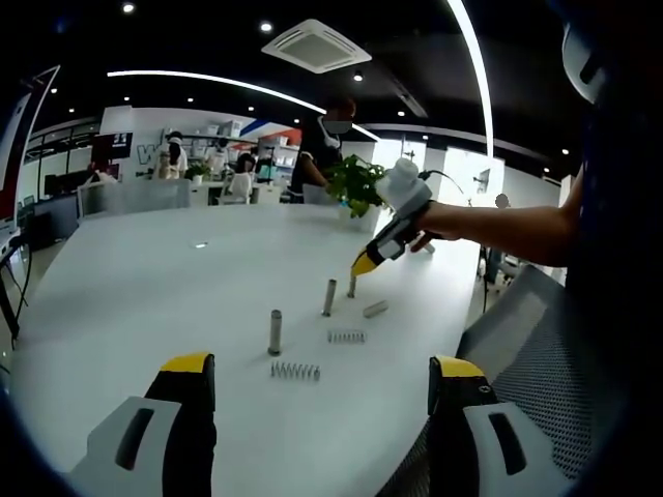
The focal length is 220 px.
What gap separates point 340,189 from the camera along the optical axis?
91.8cm

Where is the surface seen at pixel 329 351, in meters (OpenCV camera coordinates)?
(0.002, 0.119, 0.254)

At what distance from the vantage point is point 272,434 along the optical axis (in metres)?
0.14

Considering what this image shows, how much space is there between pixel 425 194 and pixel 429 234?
0.325 feet

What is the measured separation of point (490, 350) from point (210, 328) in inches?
15.05

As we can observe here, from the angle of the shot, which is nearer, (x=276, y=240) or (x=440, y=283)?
(x=440, y=283)

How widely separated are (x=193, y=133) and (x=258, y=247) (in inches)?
193.86

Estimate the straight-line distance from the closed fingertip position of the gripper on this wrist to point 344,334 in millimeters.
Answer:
182

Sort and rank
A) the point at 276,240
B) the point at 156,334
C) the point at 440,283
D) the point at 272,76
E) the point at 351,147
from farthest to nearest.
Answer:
the point at 351,147
the point at 272,76
the point at 276,240
the point at 440,283
the point at 156,334

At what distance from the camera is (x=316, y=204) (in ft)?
5.31

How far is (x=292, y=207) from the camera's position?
1.31 metres

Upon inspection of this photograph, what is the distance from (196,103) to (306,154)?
4093mm

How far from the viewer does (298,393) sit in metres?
0.19

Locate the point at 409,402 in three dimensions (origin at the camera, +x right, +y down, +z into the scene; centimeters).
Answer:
(8.8, 15.8, 18.6)

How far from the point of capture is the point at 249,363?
0.686 feet

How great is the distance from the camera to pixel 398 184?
0.29 metres

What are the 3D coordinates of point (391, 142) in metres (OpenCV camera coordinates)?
(1.674, -3.011, 5.096)

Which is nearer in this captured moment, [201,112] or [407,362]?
[407,362]

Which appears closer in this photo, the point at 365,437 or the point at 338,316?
the point at 365,437

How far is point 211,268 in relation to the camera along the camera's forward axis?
399 millimetres

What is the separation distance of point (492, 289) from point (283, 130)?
18.050 ft

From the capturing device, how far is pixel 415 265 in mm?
625

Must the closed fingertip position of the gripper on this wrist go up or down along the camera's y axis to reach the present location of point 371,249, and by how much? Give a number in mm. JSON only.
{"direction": "up", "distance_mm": 69}

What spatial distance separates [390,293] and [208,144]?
16.664 ft

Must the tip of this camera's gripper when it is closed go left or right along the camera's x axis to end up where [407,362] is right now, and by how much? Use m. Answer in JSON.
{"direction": "right", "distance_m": 0.099}

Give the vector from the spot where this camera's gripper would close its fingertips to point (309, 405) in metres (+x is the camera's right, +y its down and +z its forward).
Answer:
(-0.021, 0.084, 0.058)

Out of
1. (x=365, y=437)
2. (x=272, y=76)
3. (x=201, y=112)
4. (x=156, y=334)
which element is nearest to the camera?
(x=365, y=437)
